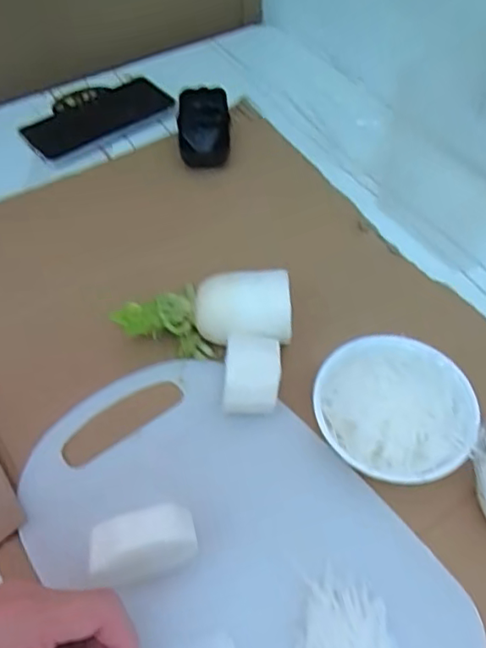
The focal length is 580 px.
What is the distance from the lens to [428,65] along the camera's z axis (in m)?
0.715

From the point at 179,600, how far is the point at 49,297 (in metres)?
0.296

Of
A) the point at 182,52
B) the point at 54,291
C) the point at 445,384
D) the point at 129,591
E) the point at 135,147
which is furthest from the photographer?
the point at 182,52

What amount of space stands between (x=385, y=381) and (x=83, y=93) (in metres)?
0.506

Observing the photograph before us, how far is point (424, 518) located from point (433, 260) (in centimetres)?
26.3

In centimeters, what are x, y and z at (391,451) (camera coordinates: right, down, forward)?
(10.0, 8.7, 38.2)

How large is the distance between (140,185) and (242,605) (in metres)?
0.411

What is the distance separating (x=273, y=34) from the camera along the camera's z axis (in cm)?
76.2

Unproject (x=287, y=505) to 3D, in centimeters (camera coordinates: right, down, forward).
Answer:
(3.1, 12.8, 39.5)

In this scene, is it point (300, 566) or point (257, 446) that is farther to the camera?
point (257, 446)

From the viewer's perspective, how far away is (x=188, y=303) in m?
0.468

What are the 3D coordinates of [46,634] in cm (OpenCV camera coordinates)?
(-9.0, 14.4, 25.7)

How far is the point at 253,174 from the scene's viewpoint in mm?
594

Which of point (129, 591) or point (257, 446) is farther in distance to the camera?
point (257, 446)

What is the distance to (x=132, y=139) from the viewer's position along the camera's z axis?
0.654 meters

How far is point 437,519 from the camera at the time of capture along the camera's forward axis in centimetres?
39.3

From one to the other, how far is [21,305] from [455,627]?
42.6 cm

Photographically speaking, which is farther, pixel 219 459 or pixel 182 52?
pixel 182 52

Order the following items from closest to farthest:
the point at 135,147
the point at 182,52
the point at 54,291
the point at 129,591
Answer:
the point at 129,591, the point at 54,291, the point at 135,147, the point at 182,52

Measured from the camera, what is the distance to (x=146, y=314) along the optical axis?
0.452 meters

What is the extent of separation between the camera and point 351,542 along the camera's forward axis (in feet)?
1.229

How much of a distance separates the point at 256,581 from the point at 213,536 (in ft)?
0.138

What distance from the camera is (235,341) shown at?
433mm
